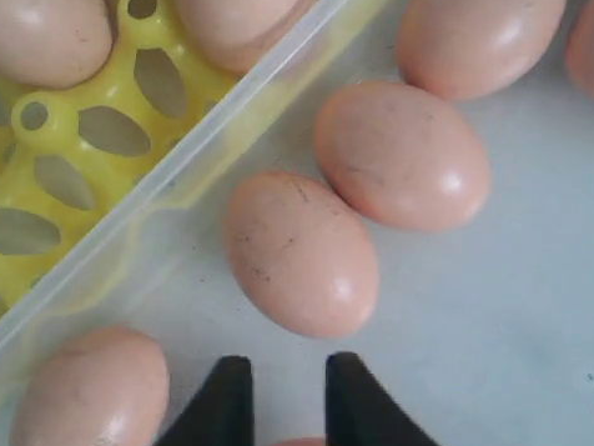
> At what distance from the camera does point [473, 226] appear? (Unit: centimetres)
About 22 centimetres.
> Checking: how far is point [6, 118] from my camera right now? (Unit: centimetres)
Roughly 22 centimetres from the viewpoint.
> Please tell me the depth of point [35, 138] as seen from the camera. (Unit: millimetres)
Its depth is about 194 millimetres.
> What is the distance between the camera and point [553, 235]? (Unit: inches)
Approximately 9 inches.
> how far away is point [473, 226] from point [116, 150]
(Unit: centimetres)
Around 13 centimetres.
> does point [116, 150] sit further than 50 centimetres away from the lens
no
